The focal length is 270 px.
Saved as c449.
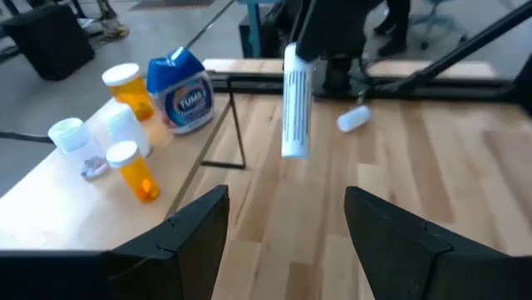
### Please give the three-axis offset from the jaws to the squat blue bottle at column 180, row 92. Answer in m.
0.108 to the left, 0.015 up, 0.207 forward

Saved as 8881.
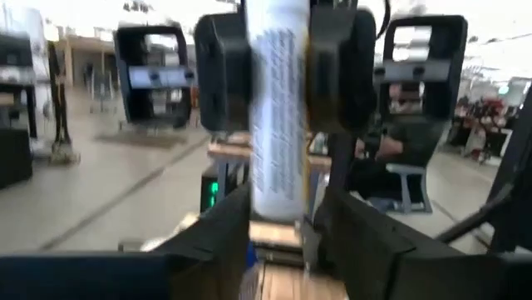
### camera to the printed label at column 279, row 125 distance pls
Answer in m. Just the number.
0.086

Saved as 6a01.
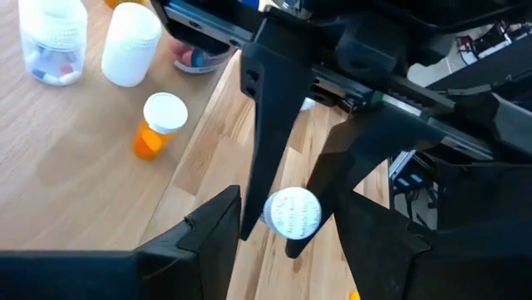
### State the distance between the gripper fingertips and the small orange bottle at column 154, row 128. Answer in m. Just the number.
0.107

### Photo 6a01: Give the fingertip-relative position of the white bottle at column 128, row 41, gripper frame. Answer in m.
0.108 to the left, 0.064 up, 0.107 forward

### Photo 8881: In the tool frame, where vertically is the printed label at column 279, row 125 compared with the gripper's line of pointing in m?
0.034 up

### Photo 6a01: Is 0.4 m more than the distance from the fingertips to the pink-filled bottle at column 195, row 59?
Yes.

